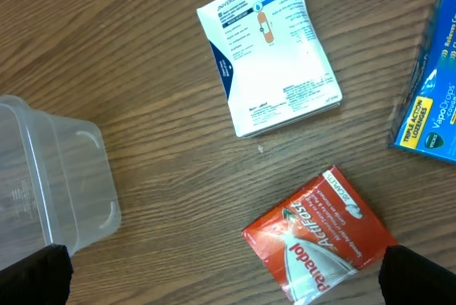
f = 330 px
Let's figure out how wide the red packet at [318, 237] is. Answer in a sentence.
Answer:
To grasp the red packet at [318, 237], the gripper must open about 83 millimetres.
